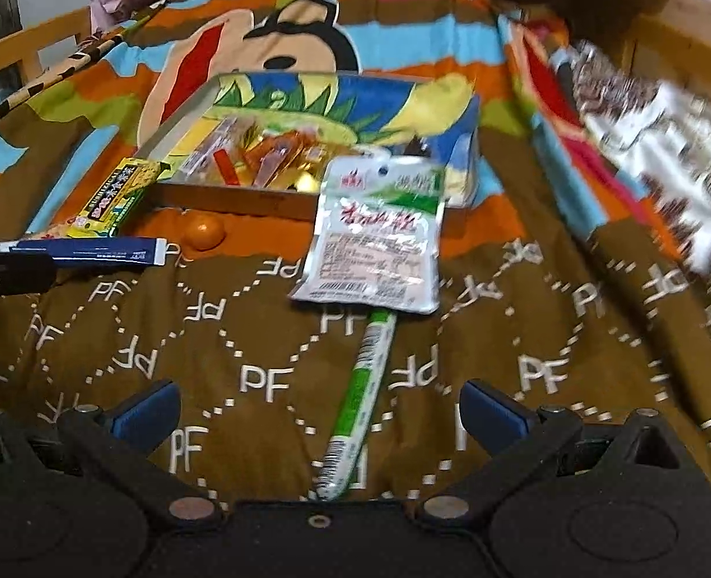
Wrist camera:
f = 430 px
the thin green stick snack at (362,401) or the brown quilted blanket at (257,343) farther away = The brown quilted blanket.
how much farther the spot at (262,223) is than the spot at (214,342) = 4 inches.
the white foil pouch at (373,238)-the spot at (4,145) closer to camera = The white foil pouch at (373,238).
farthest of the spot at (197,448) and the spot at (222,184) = The spot at (222,184).
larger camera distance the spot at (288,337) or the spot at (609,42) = The spot at (609,42).
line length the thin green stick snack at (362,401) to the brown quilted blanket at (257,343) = 3 inches.
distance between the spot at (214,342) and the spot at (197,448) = 3 inches.
